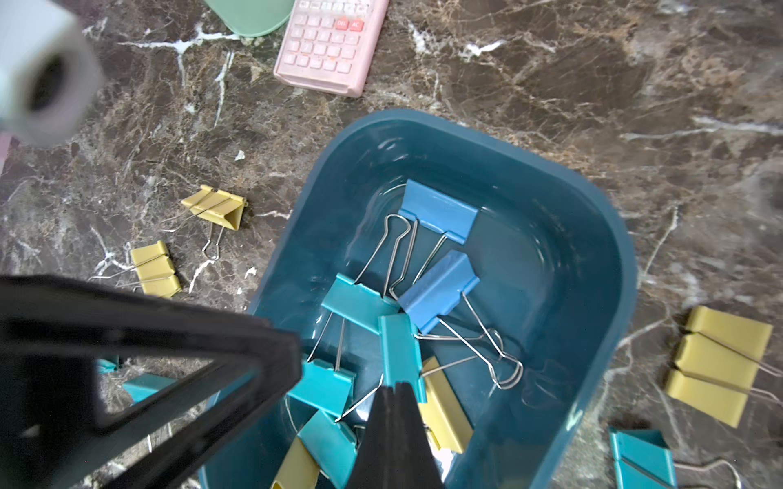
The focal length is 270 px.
Which side edge of the image is the pale yellow clip at column 297, row 457 not nearer to than the blue clip at column 433, row 296, left or right?

right

Treated as a south-up map, would the teal binder clip at column 401, row 347 lie to the north of the pale yellow clip at column 297, row 457?

no

In pixel coordinates with the origin at the top-left and y increasing downward, which has the smaller y value: the pale yellow clip at column 297, row 457 or the teal binder clip at column 401, row 347?

the teal binder clip

After a 90-degree clockwise rotation of the image, is the blue clip at column 433, row 296 positioned below or above the pale yellow clip at column 297, row 457?

below

